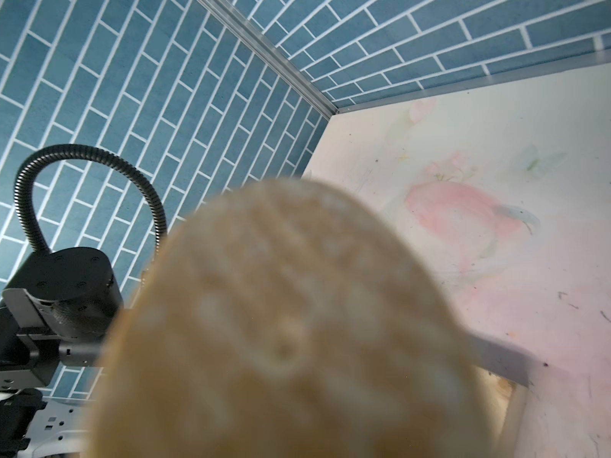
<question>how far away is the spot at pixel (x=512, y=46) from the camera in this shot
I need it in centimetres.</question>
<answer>about 38 centimeters</answer>
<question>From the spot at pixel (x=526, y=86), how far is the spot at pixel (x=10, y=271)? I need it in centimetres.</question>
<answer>about 102 centimeters</answer>
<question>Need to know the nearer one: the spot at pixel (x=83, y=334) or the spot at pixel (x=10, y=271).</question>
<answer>the spot at pixel (x=83, y=334)</answer>
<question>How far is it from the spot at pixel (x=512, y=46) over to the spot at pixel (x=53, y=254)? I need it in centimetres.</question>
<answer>about 59 centimeters</answer>
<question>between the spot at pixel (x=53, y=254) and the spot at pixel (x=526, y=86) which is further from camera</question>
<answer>the spot at pixel (x=526, y=86)</answer>
